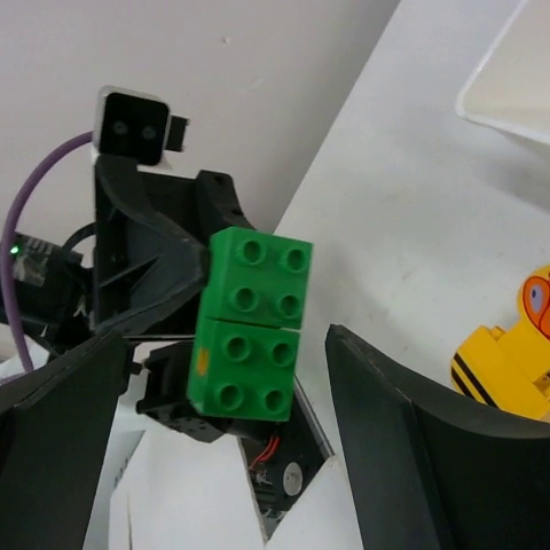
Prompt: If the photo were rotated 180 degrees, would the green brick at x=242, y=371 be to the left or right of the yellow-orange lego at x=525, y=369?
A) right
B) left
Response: A)

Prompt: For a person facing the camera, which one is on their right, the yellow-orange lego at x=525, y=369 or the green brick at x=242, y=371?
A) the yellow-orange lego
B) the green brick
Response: B)

